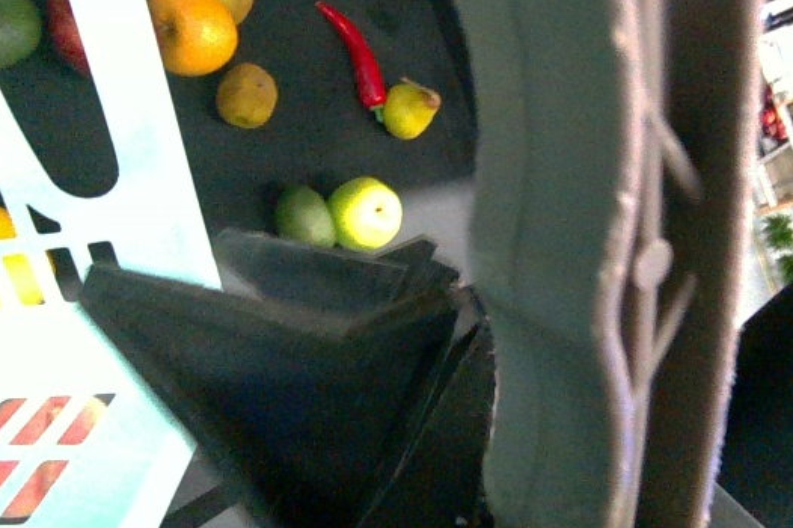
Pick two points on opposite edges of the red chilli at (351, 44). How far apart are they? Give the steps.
Physical size ≈ 13.5 cm
Edges: (335, 8), (380, 106)
Size in the image = √((380 − 335)² + (106 − 8)²) = 108 px
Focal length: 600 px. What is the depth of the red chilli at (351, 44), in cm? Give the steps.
Distance = focal length × physical size / size in the image = 600 × 13.5 / 108 = 75.0 cm
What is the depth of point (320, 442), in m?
0.102
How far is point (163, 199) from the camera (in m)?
0.205
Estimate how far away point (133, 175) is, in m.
0.205
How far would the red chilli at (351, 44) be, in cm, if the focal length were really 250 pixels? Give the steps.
Distance = focal length × physical size / size in the image = 250 × 13.5 / 108 = 31.2 cm
